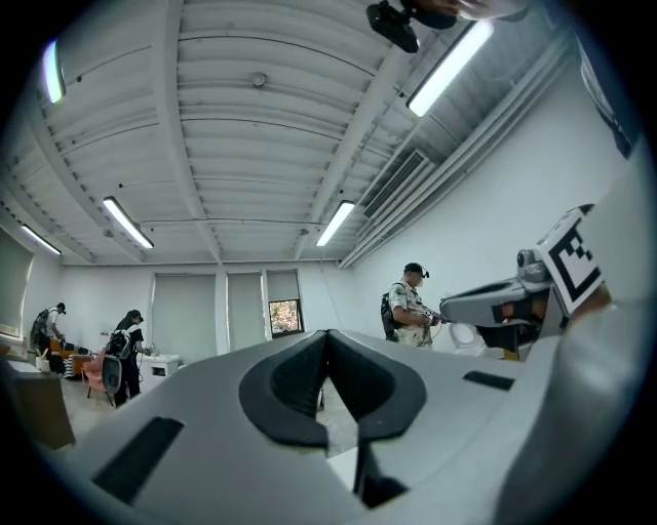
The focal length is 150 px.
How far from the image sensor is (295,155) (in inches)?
58.47

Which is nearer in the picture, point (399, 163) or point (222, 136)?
point (222, 136)

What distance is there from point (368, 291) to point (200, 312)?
12.322ft

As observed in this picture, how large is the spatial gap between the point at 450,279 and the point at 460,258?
34.0 cm

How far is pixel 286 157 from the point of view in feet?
4.87

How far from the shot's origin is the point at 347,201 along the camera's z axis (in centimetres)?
193.5

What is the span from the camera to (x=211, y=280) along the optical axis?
9.394ft

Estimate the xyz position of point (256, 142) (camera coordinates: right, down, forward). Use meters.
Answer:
(-0.705, -1.155, 1.234)

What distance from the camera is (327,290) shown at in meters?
3.85

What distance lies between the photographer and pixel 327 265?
4.16m

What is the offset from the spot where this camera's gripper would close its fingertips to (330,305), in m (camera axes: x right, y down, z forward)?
(0.050, 1.086, 3.595)

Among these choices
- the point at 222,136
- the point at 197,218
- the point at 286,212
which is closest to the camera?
the point at 222,136

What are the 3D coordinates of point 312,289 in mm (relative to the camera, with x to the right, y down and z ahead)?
(-368, 756, 3718)

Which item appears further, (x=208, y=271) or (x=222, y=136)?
(x=208, y=271)

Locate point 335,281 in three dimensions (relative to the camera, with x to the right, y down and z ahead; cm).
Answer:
(19.7, 59.9, 403.0)

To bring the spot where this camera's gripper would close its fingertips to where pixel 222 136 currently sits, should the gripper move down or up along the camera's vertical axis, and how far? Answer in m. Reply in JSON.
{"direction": "up", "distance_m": 1.214}

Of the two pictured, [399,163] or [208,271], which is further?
[208,271]

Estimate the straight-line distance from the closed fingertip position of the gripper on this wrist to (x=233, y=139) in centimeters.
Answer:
182.8

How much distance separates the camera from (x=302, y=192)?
2.02 m

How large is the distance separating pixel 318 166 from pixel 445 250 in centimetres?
214.5

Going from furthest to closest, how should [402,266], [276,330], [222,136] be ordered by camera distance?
[276,330]
[402,266]
[222,136]

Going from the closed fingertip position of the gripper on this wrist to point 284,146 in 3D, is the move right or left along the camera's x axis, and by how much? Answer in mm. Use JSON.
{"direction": "left", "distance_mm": 448}

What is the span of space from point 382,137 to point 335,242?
2.39m

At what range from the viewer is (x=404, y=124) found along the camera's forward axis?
126.4cm

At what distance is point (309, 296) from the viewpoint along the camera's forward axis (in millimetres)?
3613

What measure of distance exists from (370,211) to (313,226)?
93.6 centimetres

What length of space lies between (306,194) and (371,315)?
10.036ft
